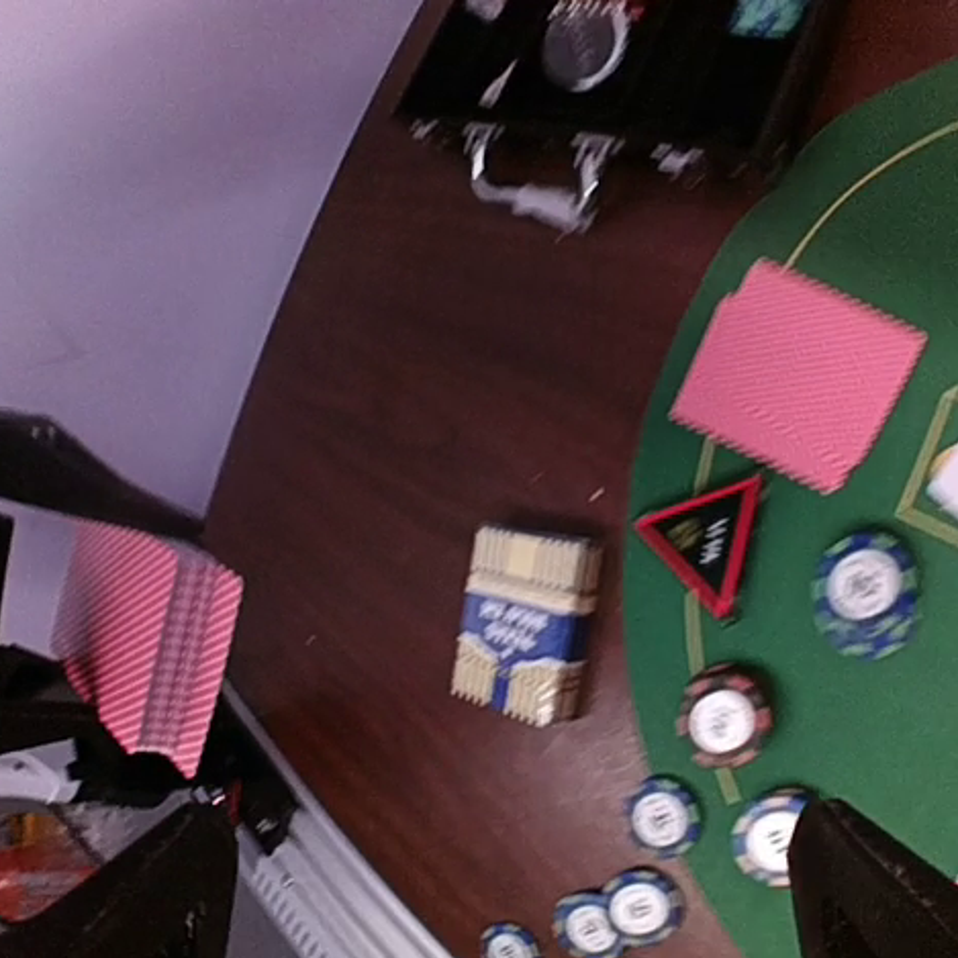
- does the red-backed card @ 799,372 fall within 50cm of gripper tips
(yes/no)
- Yes.
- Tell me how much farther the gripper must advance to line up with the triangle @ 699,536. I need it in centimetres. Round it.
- Approximately 20cm.
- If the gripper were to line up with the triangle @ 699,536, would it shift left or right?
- Right!
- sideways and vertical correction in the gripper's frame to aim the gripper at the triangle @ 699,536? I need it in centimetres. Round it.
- Right by 8cm, down by 5cm.
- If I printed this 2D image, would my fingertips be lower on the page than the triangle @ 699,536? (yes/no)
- Yes.
